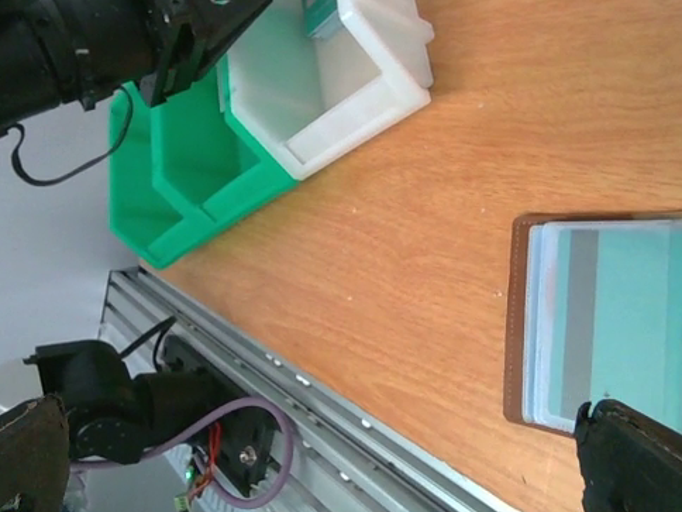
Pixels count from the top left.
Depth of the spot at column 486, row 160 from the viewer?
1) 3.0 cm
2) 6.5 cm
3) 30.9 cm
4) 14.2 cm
3) 30.9 cm
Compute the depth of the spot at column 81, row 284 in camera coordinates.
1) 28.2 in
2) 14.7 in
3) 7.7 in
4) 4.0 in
1) 28.2 in
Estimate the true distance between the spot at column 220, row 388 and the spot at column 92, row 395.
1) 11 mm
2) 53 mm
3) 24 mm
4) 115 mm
4) 115 mm
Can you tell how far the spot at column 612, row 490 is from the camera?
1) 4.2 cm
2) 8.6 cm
2) 8.6 cm
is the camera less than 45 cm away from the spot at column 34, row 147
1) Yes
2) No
2) No
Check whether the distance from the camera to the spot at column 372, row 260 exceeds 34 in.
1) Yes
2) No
2) No
